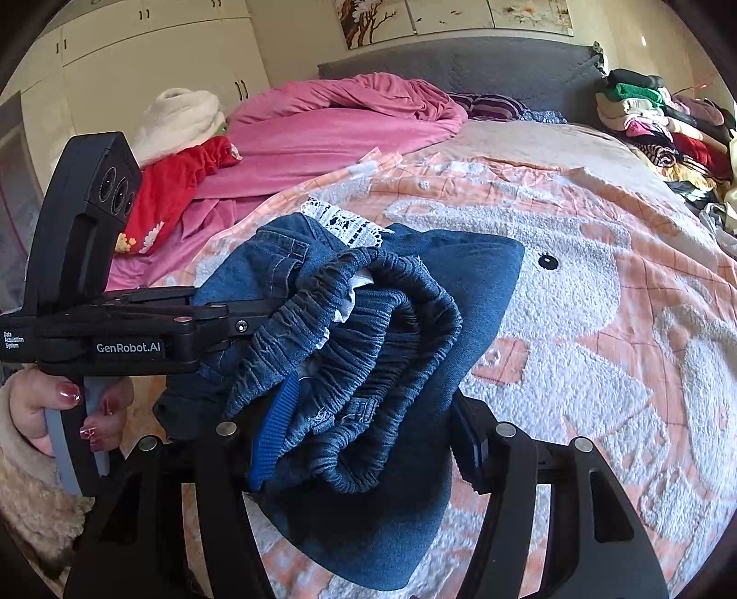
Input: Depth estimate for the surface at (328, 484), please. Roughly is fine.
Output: About 9 cm from the camera.
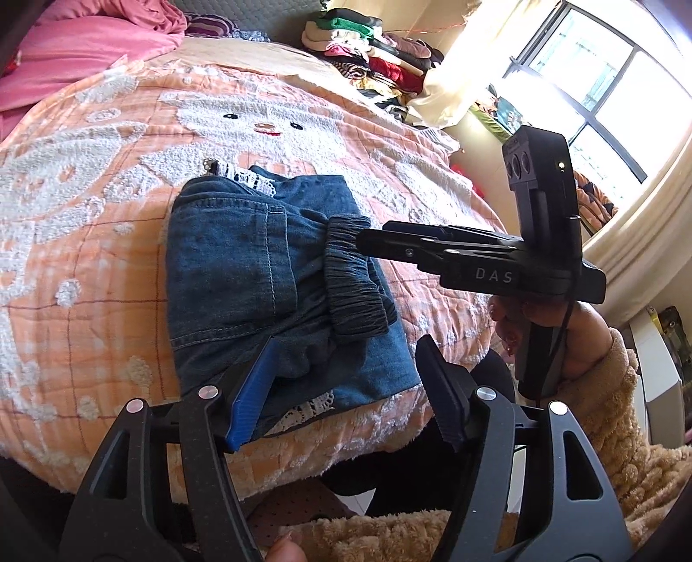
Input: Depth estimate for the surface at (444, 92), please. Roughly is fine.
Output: About 147 cm from the camera.
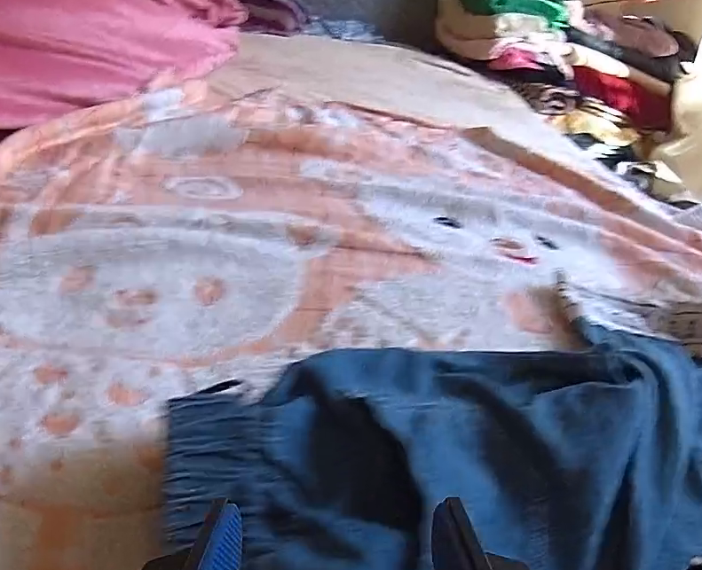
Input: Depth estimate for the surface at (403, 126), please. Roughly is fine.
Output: About 86 cm from the camera.
